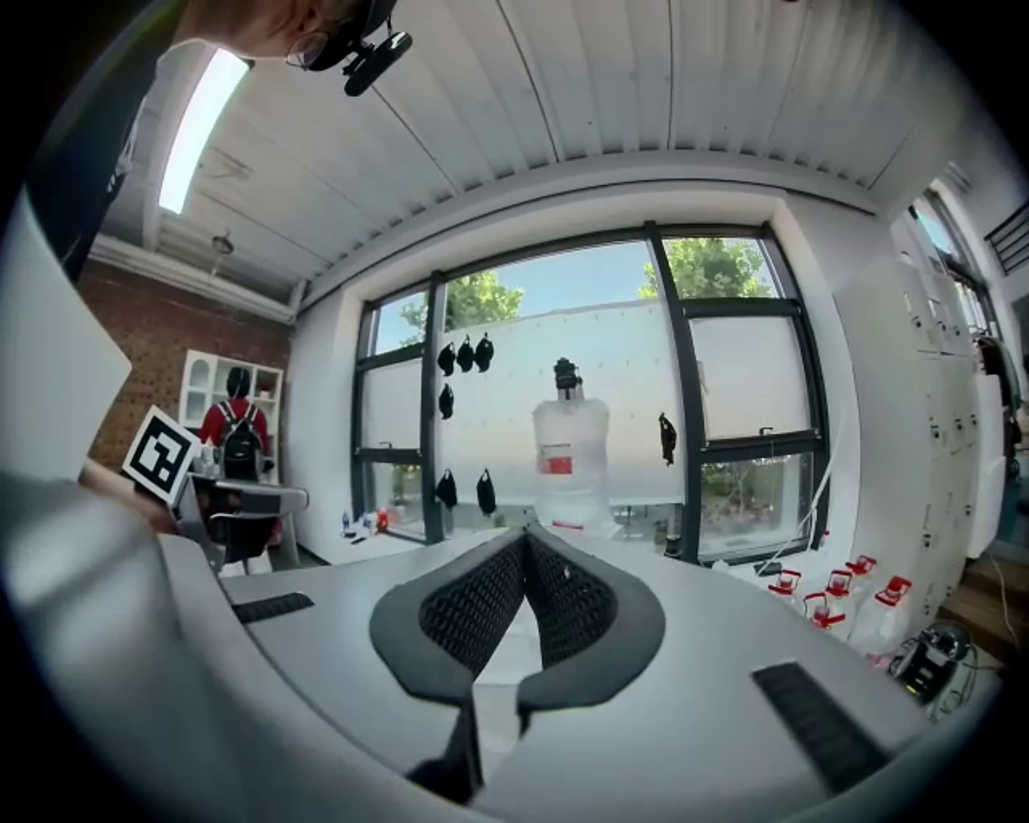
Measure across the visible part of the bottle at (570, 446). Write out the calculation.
Actual size: about 23.6 cm
Opposite edges: (536, 447), (605, 446)
Apparent size = sqrt((605 - 536)^2 + (447 - 446)^2) = 69 px
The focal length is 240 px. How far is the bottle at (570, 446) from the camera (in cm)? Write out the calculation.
Distance = focal length * actual size / apparent size = 240 * 23.6 / 69 = 82.1 cm
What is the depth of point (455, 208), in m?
1.36
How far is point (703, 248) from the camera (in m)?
1.27
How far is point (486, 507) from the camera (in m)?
1.53
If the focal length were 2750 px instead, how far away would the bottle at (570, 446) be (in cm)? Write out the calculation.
Distance = focal length * actual size / apparent size = 2750 * 23.6 / 69 = 940.6 cm
